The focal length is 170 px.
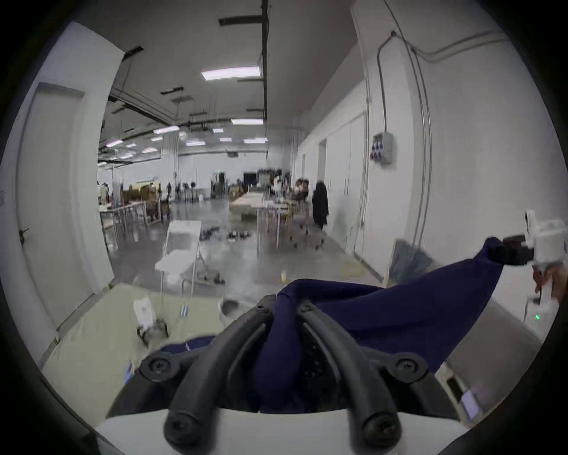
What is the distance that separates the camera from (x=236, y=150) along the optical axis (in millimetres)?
5569

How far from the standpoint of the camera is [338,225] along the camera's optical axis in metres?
3.26

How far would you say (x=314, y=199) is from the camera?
9.233ft

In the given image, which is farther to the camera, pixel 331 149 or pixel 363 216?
pixel 331 149

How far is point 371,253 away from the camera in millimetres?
2145

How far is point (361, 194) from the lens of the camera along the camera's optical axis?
241.1 centimetres

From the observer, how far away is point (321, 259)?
257.9cm

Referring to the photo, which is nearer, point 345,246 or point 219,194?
point 345,246

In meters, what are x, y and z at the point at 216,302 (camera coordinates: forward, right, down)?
(0.858, -0.387, 0.422)

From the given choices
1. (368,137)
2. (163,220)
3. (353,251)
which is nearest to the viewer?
(368,137)

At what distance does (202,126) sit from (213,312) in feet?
21.54

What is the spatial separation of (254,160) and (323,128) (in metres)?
2.79

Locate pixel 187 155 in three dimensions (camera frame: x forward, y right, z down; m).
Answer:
(5.283, -3.653, -2.741)

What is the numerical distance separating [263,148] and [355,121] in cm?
398.8

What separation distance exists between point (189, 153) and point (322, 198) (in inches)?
212.93

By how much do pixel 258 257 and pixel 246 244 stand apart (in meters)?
0.58

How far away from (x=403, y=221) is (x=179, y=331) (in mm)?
2092

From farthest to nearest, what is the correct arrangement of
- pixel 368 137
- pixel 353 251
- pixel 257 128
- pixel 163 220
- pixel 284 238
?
pixel 257 128 → pixel 163 220 → pixel 284 238 → pixel 353 251 → pixel 368 137

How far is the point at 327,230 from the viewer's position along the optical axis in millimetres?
3948

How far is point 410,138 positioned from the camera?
1283 millimetres

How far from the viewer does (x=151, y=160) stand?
5.02m

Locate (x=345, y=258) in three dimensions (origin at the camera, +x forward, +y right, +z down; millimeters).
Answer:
(2634, 1002, 492)

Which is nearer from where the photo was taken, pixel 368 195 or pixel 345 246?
pixel 368 195
